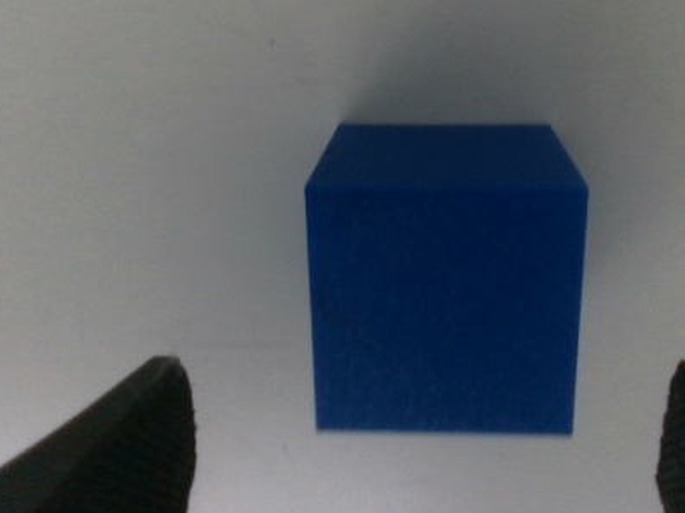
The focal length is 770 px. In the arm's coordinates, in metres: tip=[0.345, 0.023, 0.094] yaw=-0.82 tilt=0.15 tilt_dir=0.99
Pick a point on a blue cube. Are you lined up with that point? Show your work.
Blue cube: at (447, 278)
Going straight down, the gripper lands at: (421, 360)
Gap right in the picture ~ 0.004 m
Gap up in the picture ~ 0.016 m
Picture right, in the arm's axes = (cos(yaw), sin(yaw)) = (cos(-0.82), sin(-0.82)) = (0.682, -0.731)
Picture up, in the arm's axes = (-sin(yaw), cos(yaw)) = (0.731, 0.682)
Move = gap right * picture right + gap up * picture up = 0.004 * (0.682, -0.731) + 0.016 * (0.731, 0.682) = (0.014, 0.008) m
New position = tip + move = (0.345, 0.023) + (0.014, 0.008) = (0.359, 0.031) m
Distance to move = sqrt(0.014**2 + 0.008**2) = 0.016 m
Lined up (within 0.02 m)? 0.016 < 0.02, so yes
